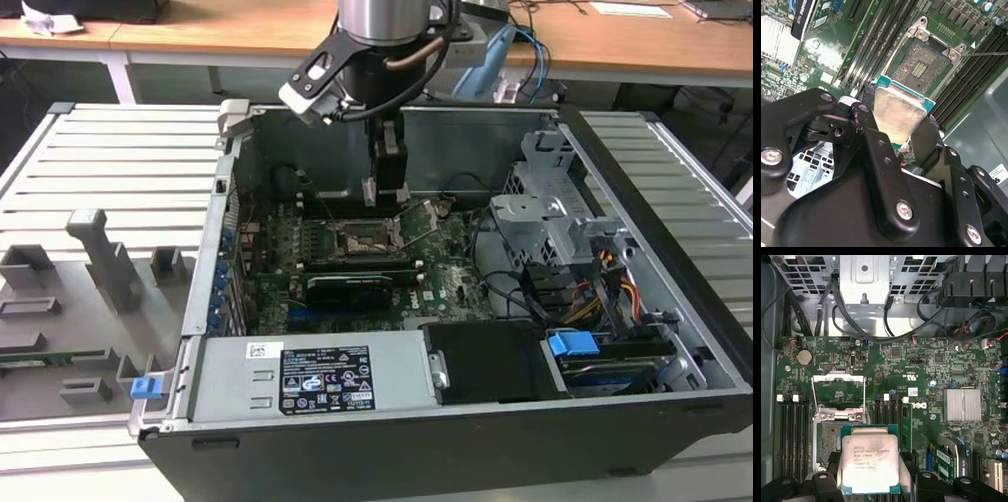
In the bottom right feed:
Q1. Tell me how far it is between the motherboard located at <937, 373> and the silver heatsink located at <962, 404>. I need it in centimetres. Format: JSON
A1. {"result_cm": 5.0}

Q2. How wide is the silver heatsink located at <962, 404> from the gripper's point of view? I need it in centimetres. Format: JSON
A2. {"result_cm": 4.6}

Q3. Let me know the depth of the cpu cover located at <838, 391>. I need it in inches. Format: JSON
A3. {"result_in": 10.8}

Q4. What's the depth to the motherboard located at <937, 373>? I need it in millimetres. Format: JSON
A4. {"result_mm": 274}

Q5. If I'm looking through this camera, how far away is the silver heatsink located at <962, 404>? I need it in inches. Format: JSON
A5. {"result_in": 10.2}

